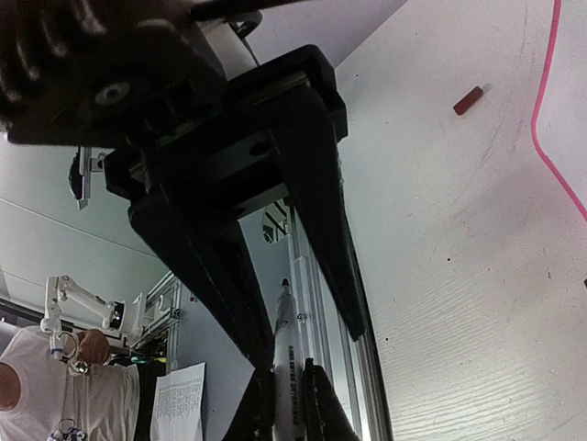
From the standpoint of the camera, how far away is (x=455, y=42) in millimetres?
341

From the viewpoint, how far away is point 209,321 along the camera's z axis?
60.0cm

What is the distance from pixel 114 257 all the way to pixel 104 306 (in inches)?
34.97

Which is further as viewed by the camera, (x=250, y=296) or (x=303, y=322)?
(x=303, y=322)

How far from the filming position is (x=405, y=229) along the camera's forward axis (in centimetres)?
32.7

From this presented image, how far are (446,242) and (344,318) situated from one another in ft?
0.71

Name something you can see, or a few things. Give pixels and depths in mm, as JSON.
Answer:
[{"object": "white marker", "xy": [286, 335], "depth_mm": 104}]

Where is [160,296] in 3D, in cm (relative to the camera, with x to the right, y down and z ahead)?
(-36.6, 21.7, 84.8)

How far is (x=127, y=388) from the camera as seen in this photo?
82.0 cm

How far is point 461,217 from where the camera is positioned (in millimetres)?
276

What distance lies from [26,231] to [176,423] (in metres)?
1.54

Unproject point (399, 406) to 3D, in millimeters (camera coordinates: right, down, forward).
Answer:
(107, 177, 254)

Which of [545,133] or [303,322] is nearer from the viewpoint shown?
[545,133]

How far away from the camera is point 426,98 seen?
14.10 inches

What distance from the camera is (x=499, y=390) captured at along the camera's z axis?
189 millimetres

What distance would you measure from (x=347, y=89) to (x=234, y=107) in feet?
1.51

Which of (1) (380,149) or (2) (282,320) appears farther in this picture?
(1) (380,149)

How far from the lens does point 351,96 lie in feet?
1.62
